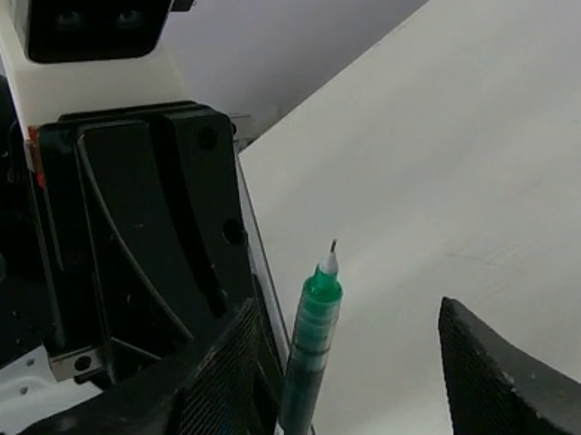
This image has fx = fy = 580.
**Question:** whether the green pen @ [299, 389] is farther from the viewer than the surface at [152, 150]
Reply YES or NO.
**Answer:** NO

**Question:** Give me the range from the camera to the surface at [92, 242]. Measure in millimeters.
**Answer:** The depth is 195 mm.

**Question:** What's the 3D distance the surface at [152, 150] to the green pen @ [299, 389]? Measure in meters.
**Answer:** Around 0.090 m, point to point.

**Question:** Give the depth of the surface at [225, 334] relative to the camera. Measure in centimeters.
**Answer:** 11.8 cm from the camera.

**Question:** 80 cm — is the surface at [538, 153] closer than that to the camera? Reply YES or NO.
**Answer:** YES

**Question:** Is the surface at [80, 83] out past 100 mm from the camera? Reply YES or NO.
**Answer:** YES

